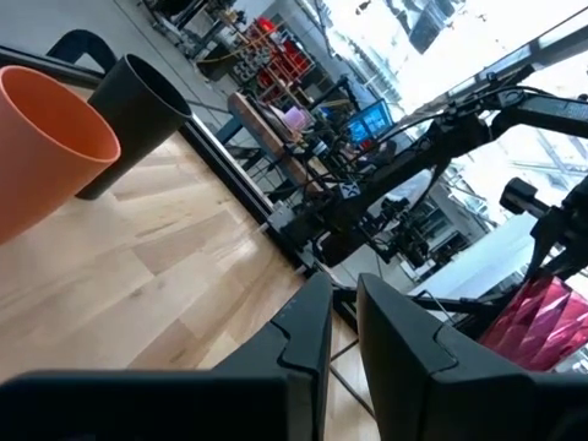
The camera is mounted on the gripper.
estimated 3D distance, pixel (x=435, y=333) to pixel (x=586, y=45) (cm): 276
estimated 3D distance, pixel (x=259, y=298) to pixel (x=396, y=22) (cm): 504
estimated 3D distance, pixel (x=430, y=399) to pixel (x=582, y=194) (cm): 56
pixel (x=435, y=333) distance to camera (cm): 7
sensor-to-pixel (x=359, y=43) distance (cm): 485
